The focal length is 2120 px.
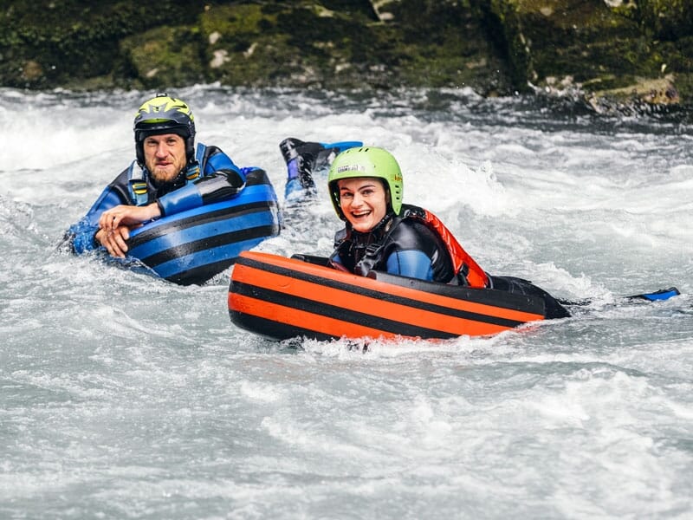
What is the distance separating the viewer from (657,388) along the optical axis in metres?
8.55

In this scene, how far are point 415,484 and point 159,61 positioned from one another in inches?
861

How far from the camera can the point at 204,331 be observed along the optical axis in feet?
35.7

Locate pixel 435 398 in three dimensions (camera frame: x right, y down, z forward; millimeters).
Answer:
(361, 562, 8625)

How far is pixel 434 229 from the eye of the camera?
10008 millimetres

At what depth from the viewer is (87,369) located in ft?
31.6

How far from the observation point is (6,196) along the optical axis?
1767cm

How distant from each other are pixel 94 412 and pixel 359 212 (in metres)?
1.96

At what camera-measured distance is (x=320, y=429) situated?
8.12m

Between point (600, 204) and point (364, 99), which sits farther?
point (364, 99)

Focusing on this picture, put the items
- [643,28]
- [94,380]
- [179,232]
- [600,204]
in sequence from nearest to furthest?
[94,380]
[179,232]
[600,204]
[643,28]

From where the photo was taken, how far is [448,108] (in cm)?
2445

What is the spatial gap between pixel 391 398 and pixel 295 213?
672cm

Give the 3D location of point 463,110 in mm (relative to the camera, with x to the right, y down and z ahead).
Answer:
(1336, -1713, 24297)

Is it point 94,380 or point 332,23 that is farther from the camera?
point 332,23

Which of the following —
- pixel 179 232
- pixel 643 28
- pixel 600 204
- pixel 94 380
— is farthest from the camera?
pixel 643 28

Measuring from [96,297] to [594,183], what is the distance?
6555 millimetres

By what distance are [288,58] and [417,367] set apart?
19.2m

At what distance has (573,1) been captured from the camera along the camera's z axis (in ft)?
81.6

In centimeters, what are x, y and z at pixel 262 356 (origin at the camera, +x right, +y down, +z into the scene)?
(-39, 45, 990)

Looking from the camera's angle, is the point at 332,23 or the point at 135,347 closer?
the point at 135,347

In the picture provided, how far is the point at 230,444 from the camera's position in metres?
7.92

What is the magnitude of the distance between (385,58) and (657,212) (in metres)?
12.6
